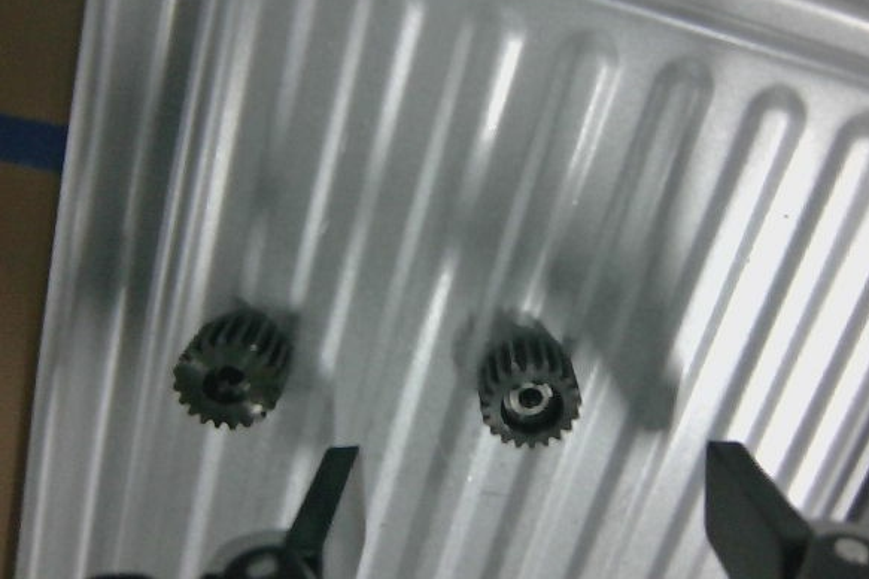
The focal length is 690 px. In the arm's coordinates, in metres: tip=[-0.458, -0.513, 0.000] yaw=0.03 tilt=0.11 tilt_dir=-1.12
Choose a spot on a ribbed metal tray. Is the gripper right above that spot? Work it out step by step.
Ribbed metal tray: at (449, 44)
Where the gripper would land: (529, 464)
Offset right in the picture ~ -0.016 m
Offset up in the picture ~ 0.096 m
Picture right, in the arm's axes = (cos(yaw), sin(yaw)) = (cos(0.03), sin(0.03)) = (1.000, 0.030)
Picture up, in the arm's axes = (-sin(yaw), cos(yaw)) = (-0.030, 1.000)
Move = offset right * picture right + offset up * picture up = -0.016 * (1.000, 0.030) + 0.096 * (-0.030, 1.000) = (-0.019, 0.096) m
Goal = tip + move = (-0.458, -0.513) + (-0.019, 0.096) = (-0.477, -0.417) m
Length of the move = sqrt((-0.019)**2 + 0.096**2) = 0.098 m
Lined up (within 0.02 m)? 0.098 >= 0.02, so no
